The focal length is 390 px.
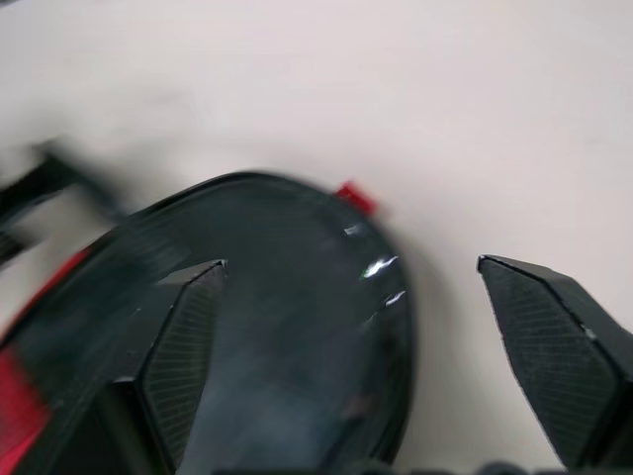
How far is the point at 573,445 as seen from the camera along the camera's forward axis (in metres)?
0.07

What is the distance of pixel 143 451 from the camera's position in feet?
0.20

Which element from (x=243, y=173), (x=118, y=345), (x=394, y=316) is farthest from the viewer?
(x=243, y=173)

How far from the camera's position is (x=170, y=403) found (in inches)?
2.61

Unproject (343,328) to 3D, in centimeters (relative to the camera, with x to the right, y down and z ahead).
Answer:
(1.2, 3.4, 14.4)

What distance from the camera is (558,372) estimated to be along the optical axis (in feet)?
0.23

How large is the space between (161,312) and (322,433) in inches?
3.30

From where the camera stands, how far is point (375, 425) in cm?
12.9

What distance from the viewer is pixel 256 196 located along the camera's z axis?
0.640 ft

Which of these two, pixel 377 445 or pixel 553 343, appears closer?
pixel 553 343

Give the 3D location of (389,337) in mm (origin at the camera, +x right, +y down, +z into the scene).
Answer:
(28, 37, 141)

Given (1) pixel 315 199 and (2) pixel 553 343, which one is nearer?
(2) pixel 553 343

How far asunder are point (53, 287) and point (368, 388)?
6.41 inches

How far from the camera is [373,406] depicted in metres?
0.13

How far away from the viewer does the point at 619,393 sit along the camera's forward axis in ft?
0.19

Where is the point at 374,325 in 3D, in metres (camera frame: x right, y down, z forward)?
(0.023, 0.033, 0.143)

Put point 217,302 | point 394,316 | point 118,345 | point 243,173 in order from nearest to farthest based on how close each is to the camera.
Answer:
point 118,345 → point 217,302 → point 394,316 → point 243,173

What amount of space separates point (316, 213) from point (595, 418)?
0.13 metres

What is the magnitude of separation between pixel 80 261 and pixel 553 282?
0.20 meters

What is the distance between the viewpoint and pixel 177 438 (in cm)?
6.9

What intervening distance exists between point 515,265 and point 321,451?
86mm

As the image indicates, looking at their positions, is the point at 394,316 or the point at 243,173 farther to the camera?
the point at 243,173
